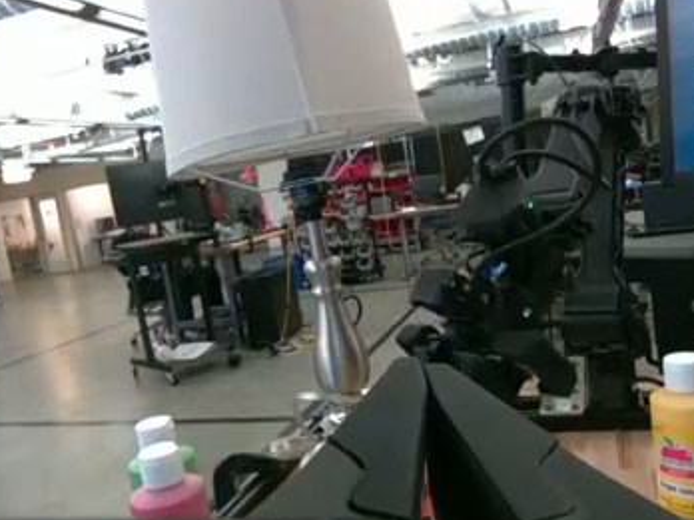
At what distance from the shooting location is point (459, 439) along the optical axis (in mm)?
79

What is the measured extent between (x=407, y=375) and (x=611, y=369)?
1.893 ft

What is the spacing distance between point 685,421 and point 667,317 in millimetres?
377

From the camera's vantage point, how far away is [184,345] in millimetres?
3677

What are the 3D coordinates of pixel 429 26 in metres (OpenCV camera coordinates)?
(0.570, -1.603, 4.461)

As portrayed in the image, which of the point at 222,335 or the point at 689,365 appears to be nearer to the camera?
the point at 689,365

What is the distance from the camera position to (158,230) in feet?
11.876

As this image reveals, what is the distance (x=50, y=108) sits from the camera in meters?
4.865

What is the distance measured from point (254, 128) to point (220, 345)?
330.0 centimetres

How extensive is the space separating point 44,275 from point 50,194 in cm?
67.9

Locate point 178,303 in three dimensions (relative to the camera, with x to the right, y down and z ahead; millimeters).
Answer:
(-959, 252, 3700)

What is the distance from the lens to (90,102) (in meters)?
4.939

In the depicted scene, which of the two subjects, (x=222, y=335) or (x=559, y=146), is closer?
(x=559, y=146)

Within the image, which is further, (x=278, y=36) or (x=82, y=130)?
(x=82, y=130)

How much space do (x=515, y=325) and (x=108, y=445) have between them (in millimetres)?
2560

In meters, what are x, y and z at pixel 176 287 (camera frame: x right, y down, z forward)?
(-0.961, 0.159, 3.667)

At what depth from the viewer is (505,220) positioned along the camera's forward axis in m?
0.510

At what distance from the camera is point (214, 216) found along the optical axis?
12.130 feet

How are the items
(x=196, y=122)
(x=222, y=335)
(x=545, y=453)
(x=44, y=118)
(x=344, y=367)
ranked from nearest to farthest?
(x=545, y=453), (x=196, y=122), (x=344, y=367), (x=222, y=335), (x=44, y=118)

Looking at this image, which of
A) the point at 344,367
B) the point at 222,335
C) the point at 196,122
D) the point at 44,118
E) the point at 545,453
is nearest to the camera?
the point at 545,453

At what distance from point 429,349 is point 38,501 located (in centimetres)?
233.0

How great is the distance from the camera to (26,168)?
16.467 feet

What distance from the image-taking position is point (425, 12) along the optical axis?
14.571 feet
